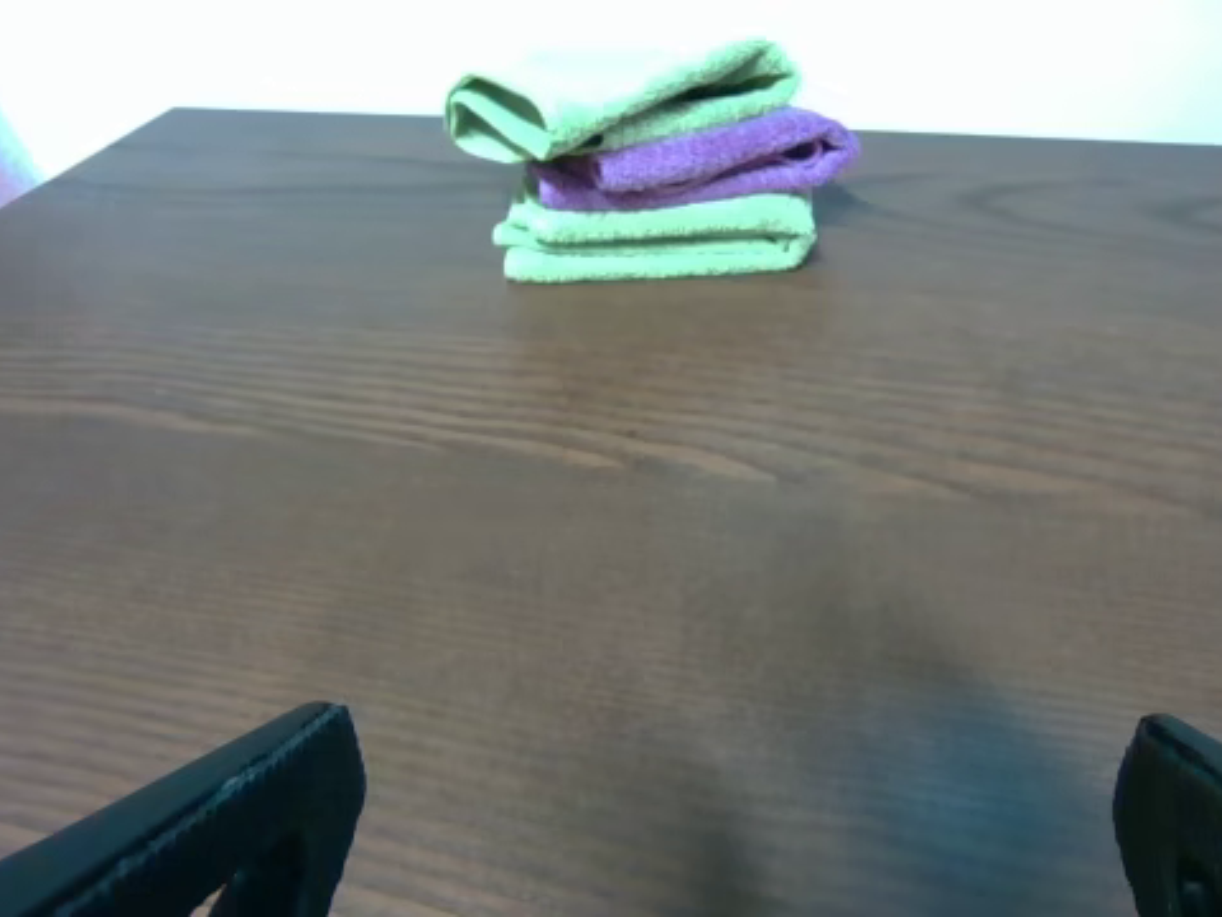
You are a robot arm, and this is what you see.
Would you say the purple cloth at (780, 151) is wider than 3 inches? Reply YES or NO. NO.
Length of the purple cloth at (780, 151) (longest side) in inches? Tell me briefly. It measures roughly 6.3 inches.
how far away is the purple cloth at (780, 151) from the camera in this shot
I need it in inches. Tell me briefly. The purple cloth at (780, 151) sits about 16.2 inches away.
